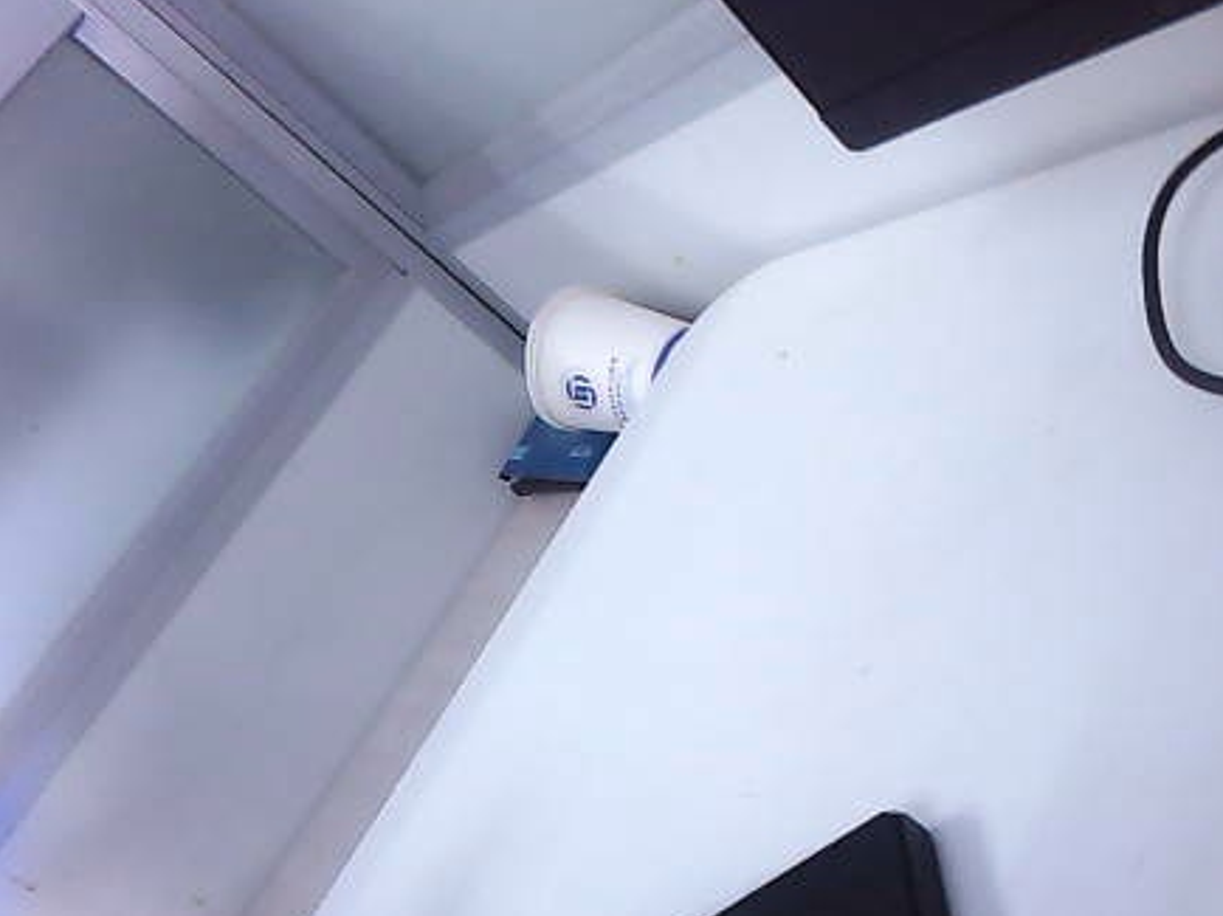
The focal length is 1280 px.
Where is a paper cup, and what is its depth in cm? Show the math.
Position in the image: (598, 348)
Opposite edges: (572, 425), (616, 300)
Apparent size = √((616 − 572)² + (425 − 300)²) = 133 px
Physical size ≈ 6.4 cm
Distance from the camera = focal length × physical size ÷ apparent size = 1280 × 6.4 ÷ 133 = 61.6 cm
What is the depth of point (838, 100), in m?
0.329
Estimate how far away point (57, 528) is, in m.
0.646
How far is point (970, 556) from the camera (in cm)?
34.0
